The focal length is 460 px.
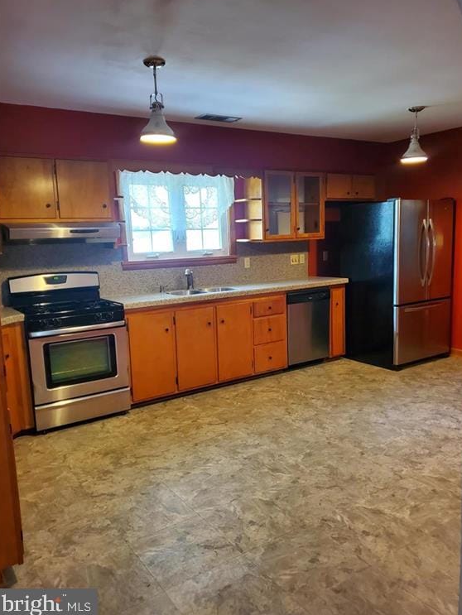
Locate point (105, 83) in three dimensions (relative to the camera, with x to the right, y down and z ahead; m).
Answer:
(-0.83, -1.48, 3.02)

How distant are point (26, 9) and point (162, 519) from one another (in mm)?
2484

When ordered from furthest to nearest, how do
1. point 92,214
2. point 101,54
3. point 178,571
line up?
point 92,214 → point 101,54 → point 178,571

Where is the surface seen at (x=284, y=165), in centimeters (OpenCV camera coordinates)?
(56, -150, 483)

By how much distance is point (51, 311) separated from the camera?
343 centimetres

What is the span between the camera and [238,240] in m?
4.77

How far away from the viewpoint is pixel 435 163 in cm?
513

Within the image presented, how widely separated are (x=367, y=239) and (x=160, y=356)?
2500 mm

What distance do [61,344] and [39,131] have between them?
166cm

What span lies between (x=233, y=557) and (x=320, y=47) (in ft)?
8.68

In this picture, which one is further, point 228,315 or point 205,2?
point 228,315

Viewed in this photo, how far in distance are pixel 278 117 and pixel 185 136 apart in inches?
34.4

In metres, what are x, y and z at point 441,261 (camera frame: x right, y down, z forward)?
(2.23, -0.49, 4.86)

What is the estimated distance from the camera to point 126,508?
96.8 inches

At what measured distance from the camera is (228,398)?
4052mm

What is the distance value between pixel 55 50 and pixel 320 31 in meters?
1.40

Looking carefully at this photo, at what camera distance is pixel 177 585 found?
1.91 m

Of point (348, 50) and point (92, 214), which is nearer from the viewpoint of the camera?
point (348, 50)

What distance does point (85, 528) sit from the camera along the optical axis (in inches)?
90.6

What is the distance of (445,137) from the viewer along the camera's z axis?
16.3 ft

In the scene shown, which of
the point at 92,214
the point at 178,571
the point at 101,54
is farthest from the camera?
the point at 92,214

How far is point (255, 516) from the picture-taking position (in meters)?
2.36
